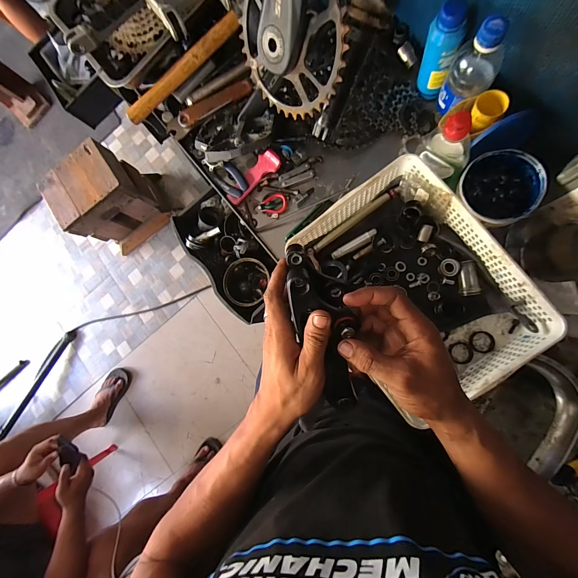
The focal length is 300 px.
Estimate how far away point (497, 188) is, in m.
0.408
